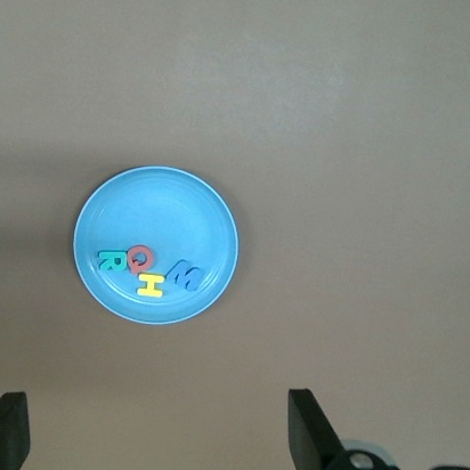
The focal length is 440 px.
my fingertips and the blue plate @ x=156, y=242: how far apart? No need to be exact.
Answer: Estimated at 0.39 m.
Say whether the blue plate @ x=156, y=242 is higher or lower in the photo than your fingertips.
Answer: The blue plate @ x=156, y=242 is higher in the photo.
